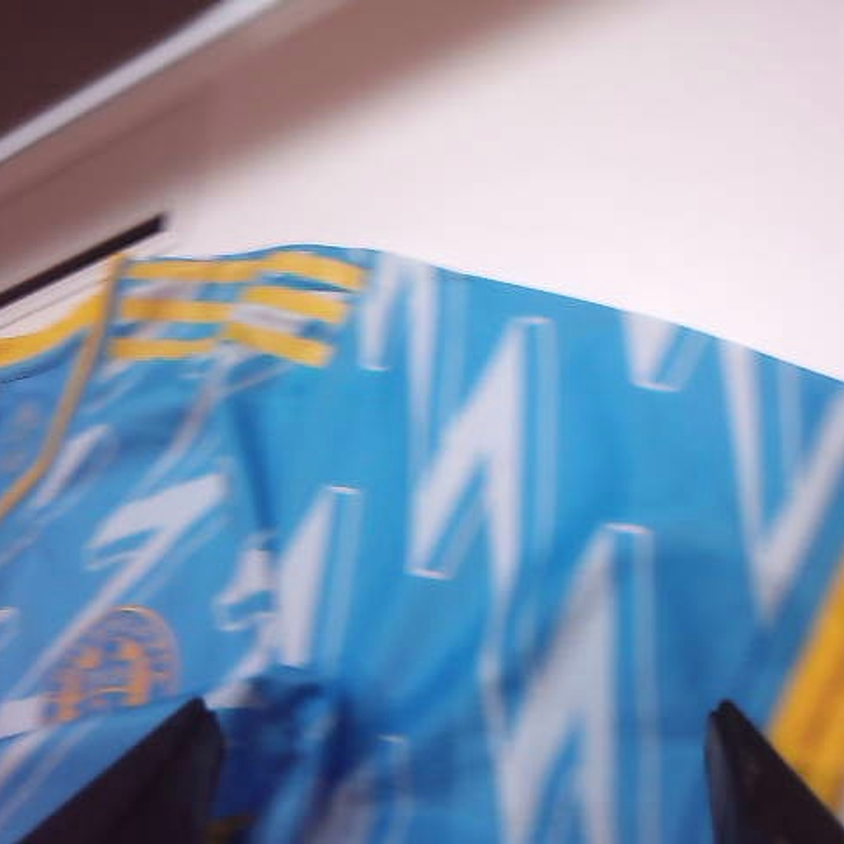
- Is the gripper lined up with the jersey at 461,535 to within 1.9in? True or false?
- False.
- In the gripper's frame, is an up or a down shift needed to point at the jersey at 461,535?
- Down.
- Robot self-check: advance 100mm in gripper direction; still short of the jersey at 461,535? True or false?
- True.
